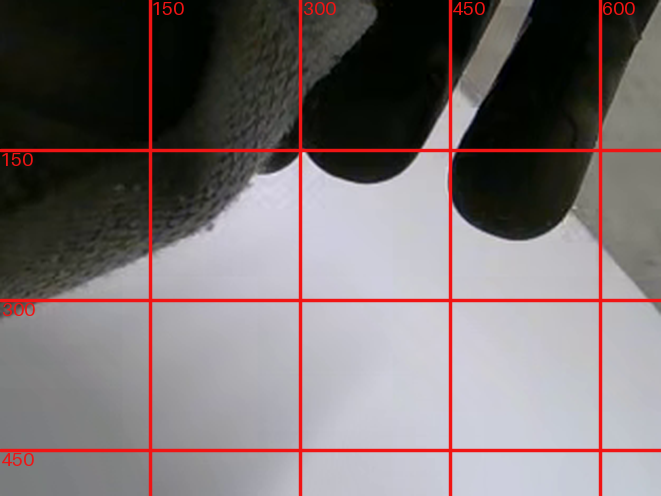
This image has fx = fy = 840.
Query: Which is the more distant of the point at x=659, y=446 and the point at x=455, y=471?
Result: My answer is the point at x=659, y=446.
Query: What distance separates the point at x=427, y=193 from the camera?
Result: Approximately 522 mm.
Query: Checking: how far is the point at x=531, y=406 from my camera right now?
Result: The camera is 451 mm from the point at x=531, y=406.
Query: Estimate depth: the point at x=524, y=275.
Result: Depth: 536 mm.
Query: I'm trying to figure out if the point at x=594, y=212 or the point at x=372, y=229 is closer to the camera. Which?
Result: The point at x=372, y=229 is closer.
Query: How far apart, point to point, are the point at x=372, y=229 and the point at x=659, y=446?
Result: ~212 mm
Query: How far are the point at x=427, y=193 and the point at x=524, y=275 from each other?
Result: I get 81 mm.
